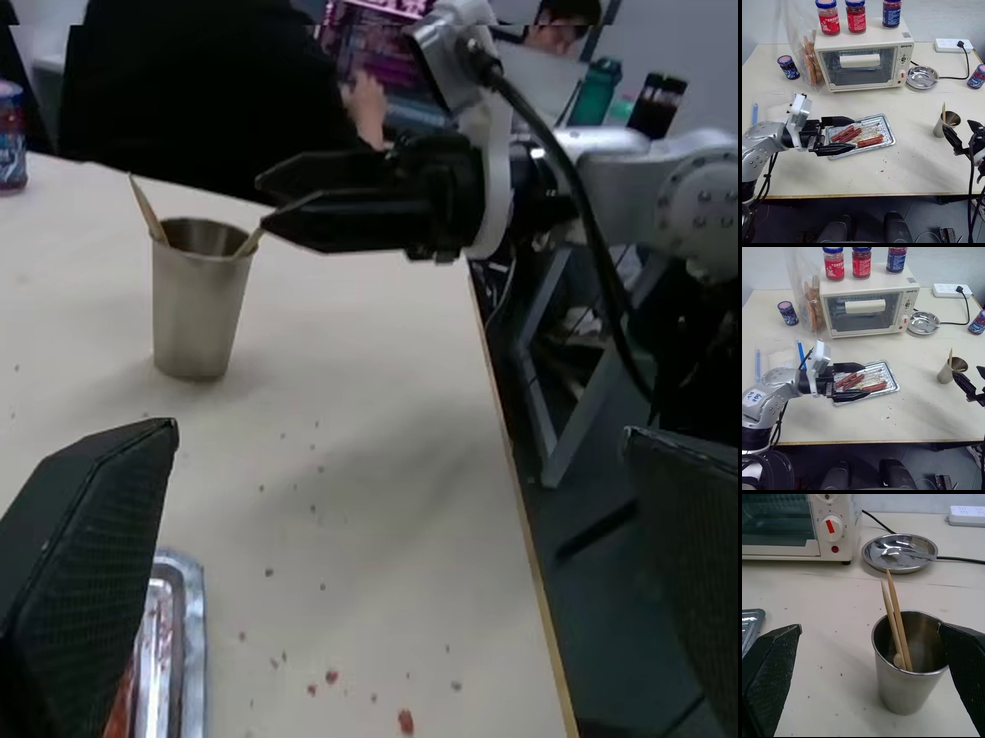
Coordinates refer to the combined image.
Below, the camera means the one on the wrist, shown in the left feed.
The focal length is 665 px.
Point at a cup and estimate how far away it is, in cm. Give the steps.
Location: (197, 303)
Opposite edges: (173, 376), (211, 221)
Size in pixels = sqrt((211 - 173)^2 + (376 - 221)^2) = 160 px
Physical size ≈ 9.5 cm
Depth = focal length * physical size / size in pixels = 665 * 9.5 / 160 = 39.5 cm
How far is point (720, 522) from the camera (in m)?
0.076
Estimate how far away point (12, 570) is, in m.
0.061
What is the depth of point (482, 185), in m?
0.303
